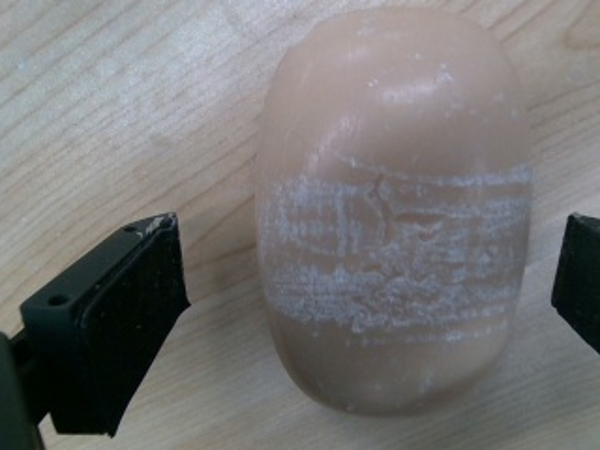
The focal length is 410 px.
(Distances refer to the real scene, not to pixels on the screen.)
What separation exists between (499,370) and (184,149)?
10.4 cm

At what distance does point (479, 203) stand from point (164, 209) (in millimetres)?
77

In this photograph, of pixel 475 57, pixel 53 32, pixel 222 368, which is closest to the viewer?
pixel 475 57

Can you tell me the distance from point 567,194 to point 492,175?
4.1 centimetres

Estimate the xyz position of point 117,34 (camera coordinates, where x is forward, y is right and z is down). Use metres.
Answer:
(0.097, -0.043, -0.044)

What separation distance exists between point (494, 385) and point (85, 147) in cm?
12.7

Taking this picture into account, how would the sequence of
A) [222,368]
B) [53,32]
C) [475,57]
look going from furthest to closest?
1. [222,368]
2. [53,32]
3. [475,57]

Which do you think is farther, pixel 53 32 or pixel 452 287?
pixel 53 32

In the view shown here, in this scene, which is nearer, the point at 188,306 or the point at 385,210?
the point at 385,210

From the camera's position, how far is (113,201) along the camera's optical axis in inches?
4.29

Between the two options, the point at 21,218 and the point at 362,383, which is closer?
the point at 362,383

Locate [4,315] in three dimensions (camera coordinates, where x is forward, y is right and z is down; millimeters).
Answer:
(122, -84, 26)

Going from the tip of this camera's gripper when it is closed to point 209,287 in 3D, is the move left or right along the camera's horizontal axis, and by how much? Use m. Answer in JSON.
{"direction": "left", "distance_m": 0.042}

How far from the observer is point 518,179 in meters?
0.072

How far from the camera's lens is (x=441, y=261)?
7.3cm

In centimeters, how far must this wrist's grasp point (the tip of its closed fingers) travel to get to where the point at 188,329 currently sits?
5.3

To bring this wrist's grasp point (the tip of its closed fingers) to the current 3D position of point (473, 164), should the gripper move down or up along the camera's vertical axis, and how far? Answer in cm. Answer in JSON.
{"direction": "up", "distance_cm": 1.8}

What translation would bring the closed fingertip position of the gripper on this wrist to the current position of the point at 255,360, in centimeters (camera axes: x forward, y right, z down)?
(0.5, -3.0, 3.1)

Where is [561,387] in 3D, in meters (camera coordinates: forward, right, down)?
(0.110, 0.074, 0.046)

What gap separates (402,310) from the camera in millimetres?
75

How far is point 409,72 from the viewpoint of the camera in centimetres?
6.8

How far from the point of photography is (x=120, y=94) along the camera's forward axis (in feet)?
0.332

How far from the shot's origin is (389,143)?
0.221 ft

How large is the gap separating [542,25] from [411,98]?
0.047m

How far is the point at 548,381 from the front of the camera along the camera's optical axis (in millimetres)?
110

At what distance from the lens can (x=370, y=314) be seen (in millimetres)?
76

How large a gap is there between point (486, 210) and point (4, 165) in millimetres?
117
